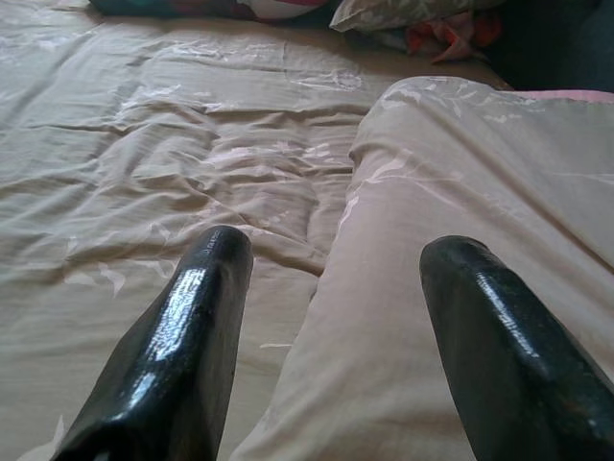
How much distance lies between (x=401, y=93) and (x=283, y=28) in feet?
1.790

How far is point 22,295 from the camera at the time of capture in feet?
1.155

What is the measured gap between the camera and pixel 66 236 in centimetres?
40.8

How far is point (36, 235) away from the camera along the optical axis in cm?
40.5

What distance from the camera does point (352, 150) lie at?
0.512m

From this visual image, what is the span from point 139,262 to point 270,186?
0.640ft

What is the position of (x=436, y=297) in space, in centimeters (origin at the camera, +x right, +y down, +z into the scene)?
(3.1, 1.6, 9.6)

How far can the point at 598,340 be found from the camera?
244 mm

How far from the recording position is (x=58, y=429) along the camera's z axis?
274mm

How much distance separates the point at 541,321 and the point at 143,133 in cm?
60.2

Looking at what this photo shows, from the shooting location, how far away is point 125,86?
0.671 m

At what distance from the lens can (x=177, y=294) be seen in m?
0.068

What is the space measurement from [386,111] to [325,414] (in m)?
0.410

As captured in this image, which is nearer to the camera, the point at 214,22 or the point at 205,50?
the point at 205,50

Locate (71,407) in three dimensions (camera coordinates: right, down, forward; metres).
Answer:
(-0.176, 0.128, 0.286)

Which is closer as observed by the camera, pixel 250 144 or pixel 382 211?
pixel 382 211

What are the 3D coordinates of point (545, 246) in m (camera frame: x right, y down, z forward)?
(0.186, 0.010, 0.306)

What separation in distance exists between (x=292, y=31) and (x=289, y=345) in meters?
0.825

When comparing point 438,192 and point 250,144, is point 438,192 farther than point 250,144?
No

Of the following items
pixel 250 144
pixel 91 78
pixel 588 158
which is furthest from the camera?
pixel 91 78

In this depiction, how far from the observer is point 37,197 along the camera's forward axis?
17.67 inches

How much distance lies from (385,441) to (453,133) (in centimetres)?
35.0

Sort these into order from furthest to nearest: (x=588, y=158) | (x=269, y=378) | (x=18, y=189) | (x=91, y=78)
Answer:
(x=91, y=78) → (x=18, y=189) → (x=588, y=158) → (x=269, y=378)
